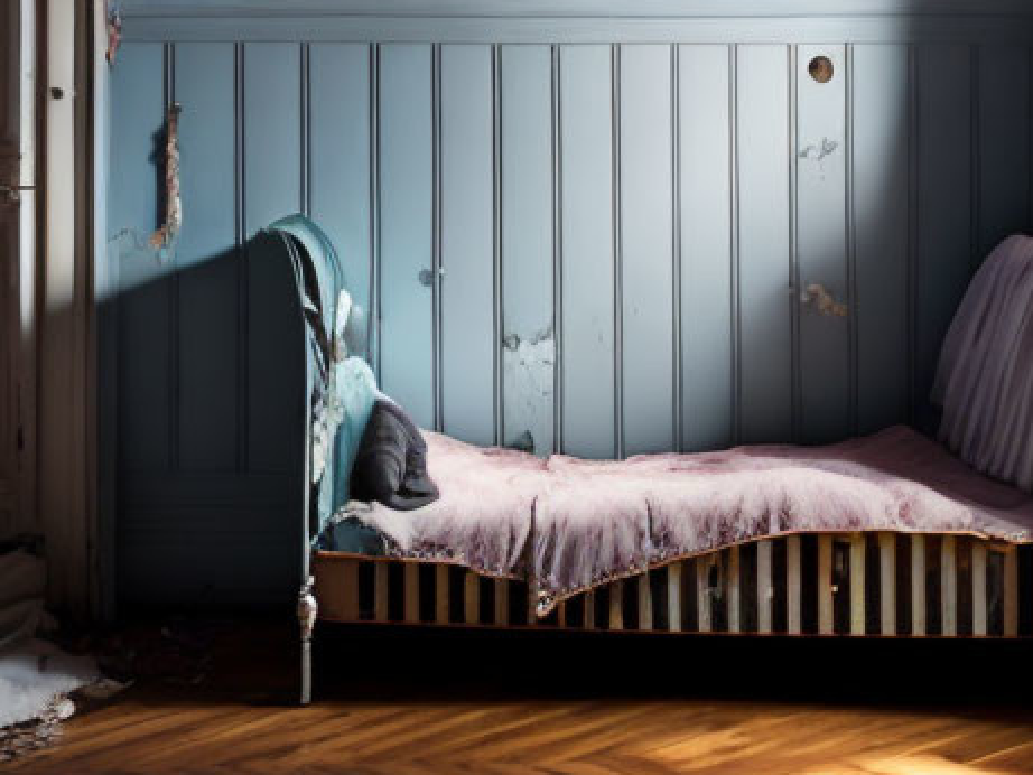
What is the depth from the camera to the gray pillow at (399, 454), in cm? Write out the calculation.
Opposite edges: (388, 398), (388, 508)
Real size across the view ≈ 21.4 cm
Size in pixels = 508 - 398 = 110 px
Focal length ≈ 1490 px
Distance from the camera = focal length * real size / size in pixels = 1490 * 21.4 / 110 = 289.9 cm
